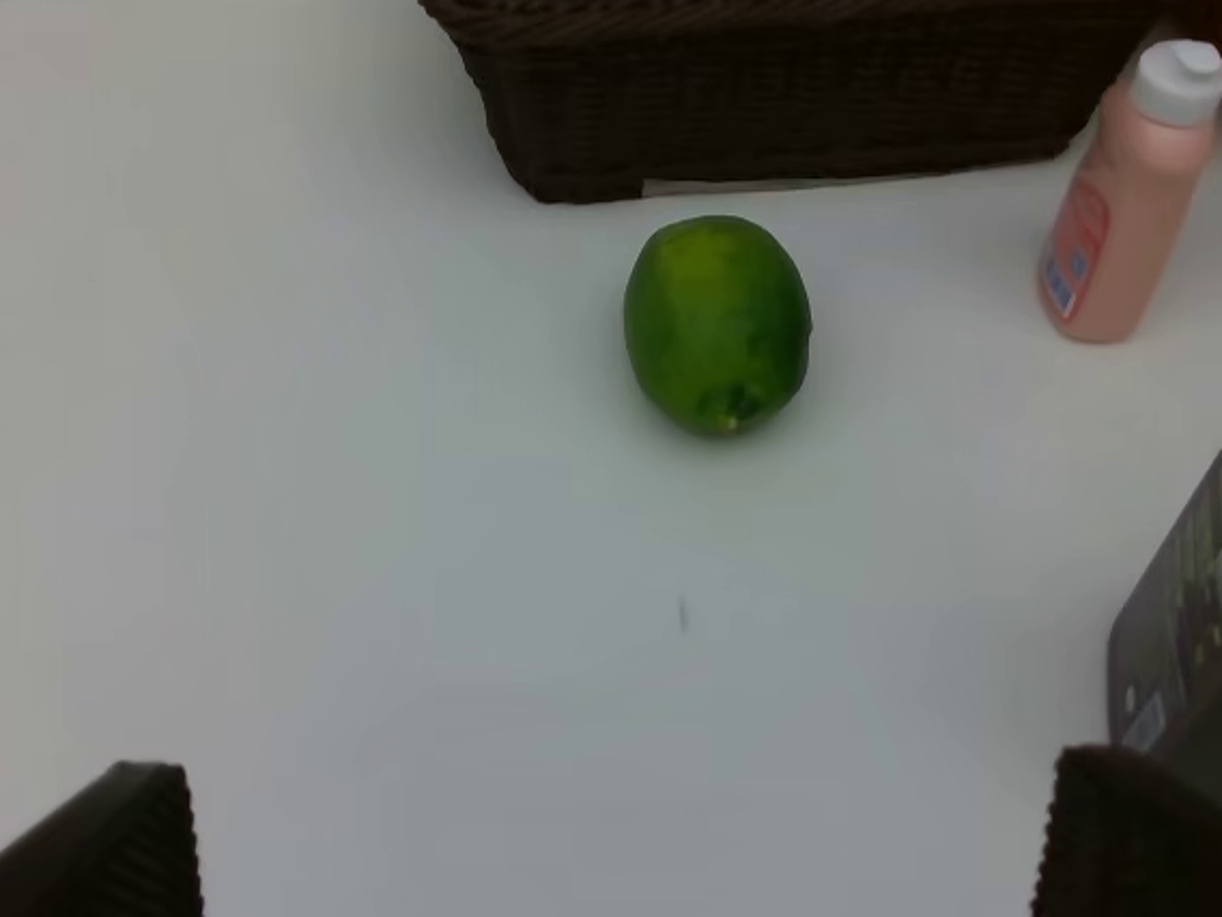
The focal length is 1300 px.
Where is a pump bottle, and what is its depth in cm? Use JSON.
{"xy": [1195, 640], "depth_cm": 32.4}
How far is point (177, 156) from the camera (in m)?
0.56
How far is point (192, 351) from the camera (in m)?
0.48
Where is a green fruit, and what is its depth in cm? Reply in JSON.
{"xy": [719, 323], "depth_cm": 41.8}
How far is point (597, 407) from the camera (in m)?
0.46
